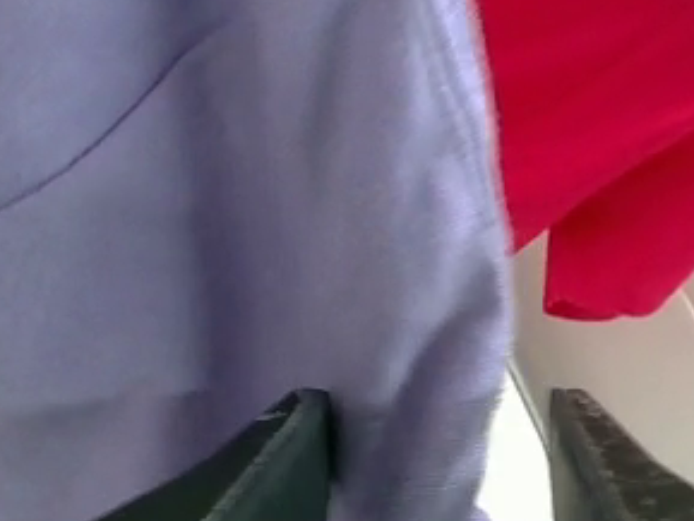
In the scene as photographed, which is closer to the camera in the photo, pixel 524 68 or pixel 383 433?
pixel 383 433

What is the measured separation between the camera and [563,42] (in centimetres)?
60.8

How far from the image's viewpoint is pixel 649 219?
0.570 metres

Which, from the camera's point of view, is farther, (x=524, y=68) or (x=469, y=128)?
(x=524, y=68)

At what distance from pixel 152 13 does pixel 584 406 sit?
0.287ft

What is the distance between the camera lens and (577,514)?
0.110 metres

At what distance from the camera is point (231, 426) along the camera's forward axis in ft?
0.529

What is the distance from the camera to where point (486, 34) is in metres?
0.642

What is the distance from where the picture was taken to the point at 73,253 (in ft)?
0.508

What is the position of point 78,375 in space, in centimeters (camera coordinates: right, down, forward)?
(-4.3, 1.9, 15.9)

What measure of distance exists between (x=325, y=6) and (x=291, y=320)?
0.048m

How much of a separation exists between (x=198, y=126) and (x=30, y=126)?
0.024 meters

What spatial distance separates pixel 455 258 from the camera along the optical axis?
5.25 inches

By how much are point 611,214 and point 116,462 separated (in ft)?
1.568

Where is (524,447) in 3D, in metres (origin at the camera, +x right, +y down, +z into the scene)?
(0.140, 0.148, 0.726)

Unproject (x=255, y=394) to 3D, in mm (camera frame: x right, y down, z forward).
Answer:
(-15, 22, 157)

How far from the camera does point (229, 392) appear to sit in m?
0.160

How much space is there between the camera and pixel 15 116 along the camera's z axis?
14.8 centimetres

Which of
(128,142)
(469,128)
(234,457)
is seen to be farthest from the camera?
(128,142)

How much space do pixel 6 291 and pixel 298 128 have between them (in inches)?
2.07

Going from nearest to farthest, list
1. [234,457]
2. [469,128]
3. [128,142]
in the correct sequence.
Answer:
1. [234,457]
2. [469,128]
3. [128,142]

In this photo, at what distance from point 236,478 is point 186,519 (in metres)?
0.012

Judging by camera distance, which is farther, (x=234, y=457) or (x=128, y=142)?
(x=128, y=142)
